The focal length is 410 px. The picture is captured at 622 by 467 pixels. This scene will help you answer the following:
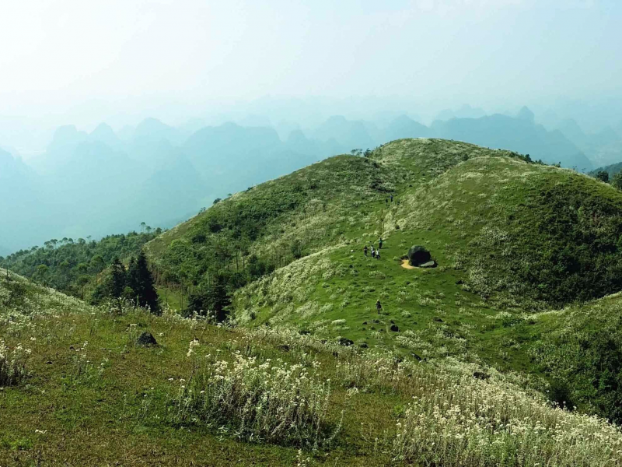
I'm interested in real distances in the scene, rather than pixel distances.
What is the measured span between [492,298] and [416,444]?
134 ft

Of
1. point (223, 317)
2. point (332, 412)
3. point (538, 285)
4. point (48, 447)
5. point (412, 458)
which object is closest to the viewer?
point (48, 447)

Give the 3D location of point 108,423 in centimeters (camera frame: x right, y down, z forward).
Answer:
(-616, 577, 1261)

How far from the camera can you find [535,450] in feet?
39.6

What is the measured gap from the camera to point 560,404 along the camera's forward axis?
32163 millimetres

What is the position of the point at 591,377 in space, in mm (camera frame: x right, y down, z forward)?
(23505, 12100, 33768)

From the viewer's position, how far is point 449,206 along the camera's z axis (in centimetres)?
7350

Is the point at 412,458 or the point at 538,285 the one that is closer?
the point at 412,458

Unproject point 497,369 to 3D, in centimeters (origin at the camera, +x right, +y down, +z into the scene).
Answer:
(1620, 1176, 3506)

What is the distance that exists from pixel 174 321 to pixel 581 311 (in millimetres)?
39551

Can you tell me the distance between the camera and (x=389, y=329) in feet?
131

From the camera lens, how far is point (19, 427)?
1164cm

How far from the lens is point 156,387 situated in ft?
50.2

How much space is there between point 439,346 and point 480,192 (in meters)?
45.4

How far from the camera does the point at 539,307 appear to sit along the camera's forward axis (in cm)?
4843

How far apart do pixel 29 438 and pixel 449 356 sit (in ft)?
105

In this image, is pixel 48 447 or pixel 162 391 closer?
pixel 48 447

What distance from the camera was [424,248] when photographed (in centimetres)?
5826

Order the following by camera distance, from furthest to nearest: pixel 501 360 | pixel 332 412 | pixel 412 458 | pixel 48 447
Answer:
1. pixel 501 360
2. pixel 332 412
3. pixel 412 458
4. pixel 48 447

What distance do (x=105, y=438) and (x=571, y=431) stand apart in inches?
598

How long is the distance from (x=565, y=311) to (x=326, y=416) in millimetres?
38050

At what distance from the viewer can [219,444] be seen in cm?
1217
